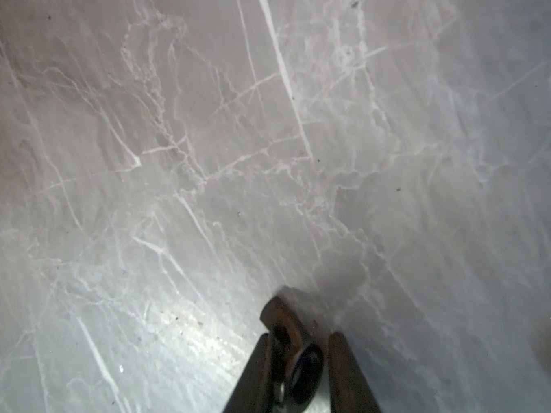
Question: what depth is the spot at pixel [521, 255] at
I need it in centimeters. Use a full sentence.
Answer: The spot at pixel [521, 255] has a depth from the camera of 8.3 cm.

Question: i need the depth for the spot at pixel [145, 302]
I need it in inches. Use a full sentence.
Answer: The spot at pixel [145, 302] lies at roughly 4.6 in from the camera.

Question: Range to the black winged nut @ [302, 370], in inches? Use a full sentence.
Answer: The distance from the camera to the black winged nut @ [302, 370] is 3.6 in.

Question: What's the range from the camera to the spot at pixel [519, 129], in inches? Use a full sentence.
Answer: The camera sees the spot at pixel [519, 129] at a depth of 3.2 in.

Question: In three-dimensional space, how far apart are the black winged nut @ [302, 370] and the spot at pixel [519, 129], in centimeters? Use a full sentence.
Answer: Measured point to point, the black winged nut @ [302, 370] and the spot at pixel [519, 129] are 10.3 cm apart.

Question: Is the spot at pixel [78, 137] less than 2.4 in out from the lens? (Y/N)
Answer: N

